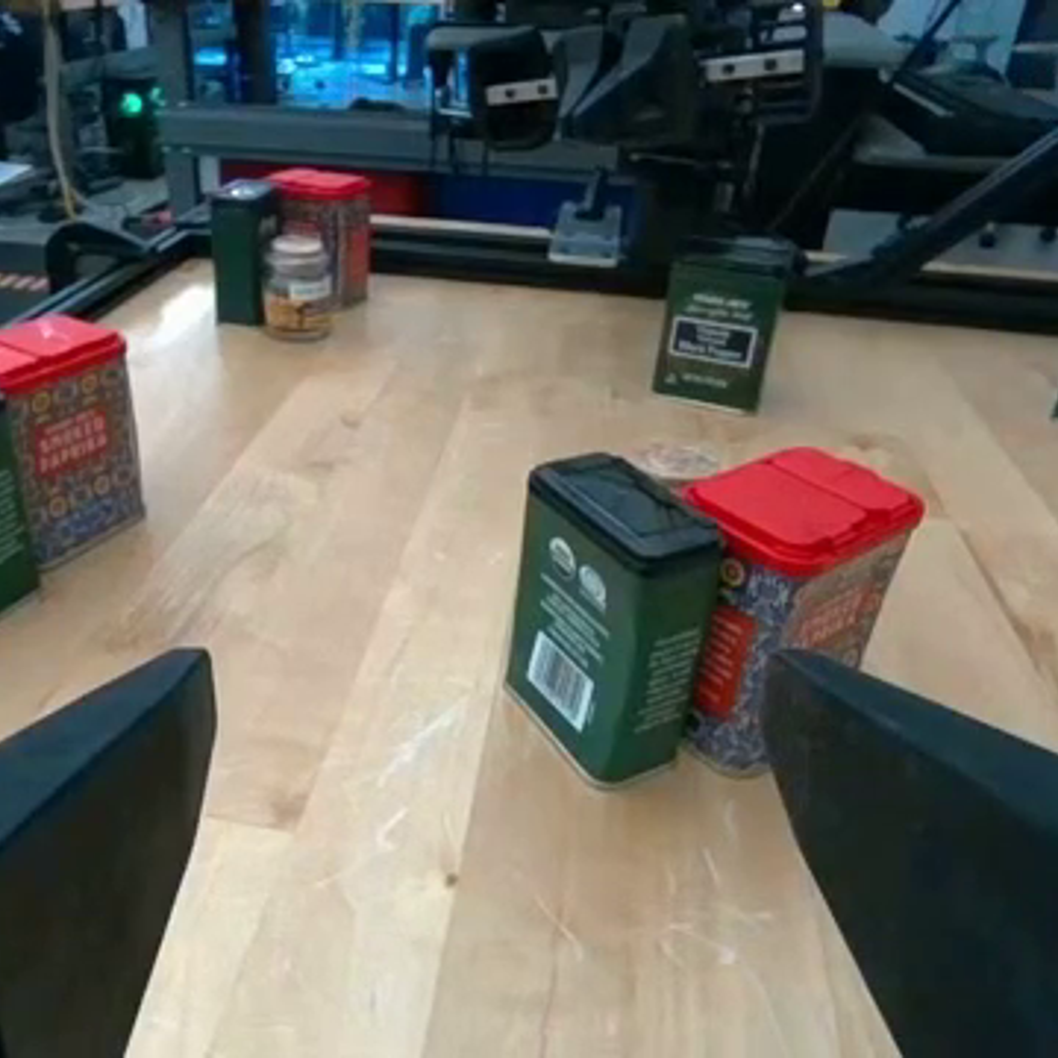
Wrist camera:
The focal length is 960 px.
### How far away from the viewer does the green tin @ (618, 559) sit in cm?
It's about 25 centimeters away.

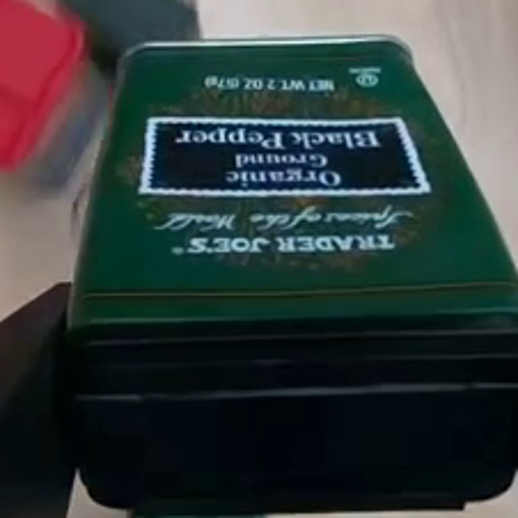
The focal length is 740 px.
### How far away from the viewer does the dark boxy tin sit in cm?
It's about 8 centimeters away.

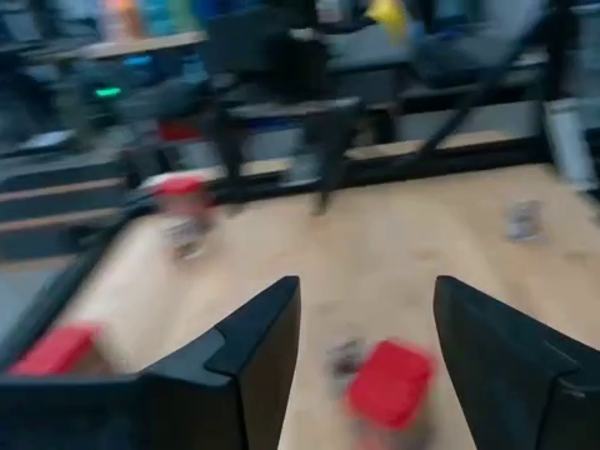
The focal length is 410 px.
### How far away from the viewer does the lid @ (389, 386) sit in cm?
It's about 27 centimeters away.

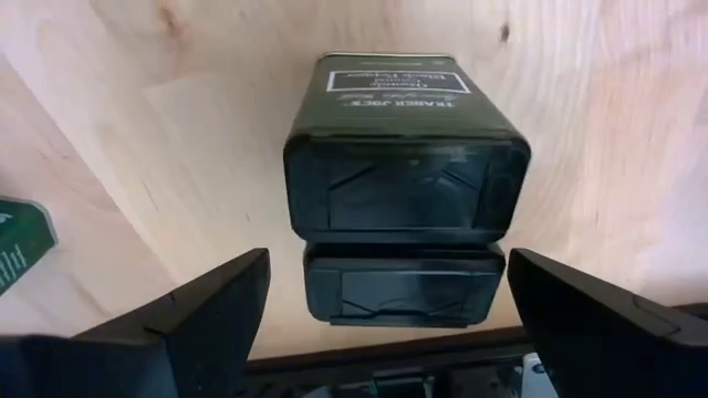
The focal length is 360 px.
### How far away from the viewer does the dark green pepper tin @ (406, 154) sit in cm?
It's about 8 centimeters away.

